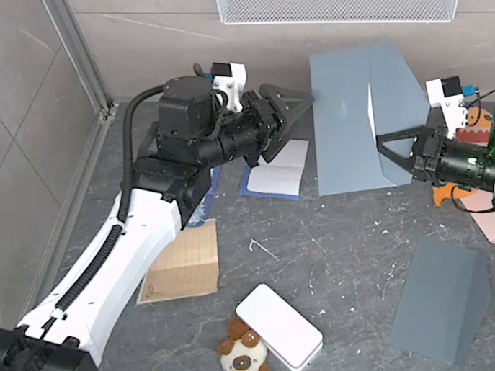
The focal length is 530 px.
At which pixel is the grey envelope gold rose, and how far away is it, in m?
(442, 300), 0.919 m
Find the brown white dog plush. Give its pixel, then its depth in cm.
(244, 354), 82.8 cm
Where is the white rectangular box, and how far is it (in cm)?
(283, 328), 84.2 cm
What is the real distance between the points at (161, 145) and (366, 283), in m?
0.494
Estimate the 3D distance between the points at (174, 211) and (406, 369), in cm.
50.4
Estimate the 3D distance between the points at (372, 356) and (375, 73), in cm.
46.1
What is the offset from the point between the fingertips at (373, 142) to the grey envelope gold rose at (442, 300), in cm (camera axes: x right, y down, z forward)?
13.7, 27.5, 17.7
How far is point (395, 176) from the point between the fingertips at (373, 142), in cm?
6.0
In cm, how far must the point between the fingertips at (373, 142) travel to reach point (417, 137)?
6.7
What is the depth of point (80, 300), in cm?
45.7
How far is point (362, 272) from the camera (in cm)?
95.8
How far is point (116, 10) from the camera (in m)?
1.087
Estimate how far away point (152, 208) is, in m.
0.543
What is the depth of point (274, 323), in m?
0.851
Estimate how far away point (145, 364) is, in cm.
85.6
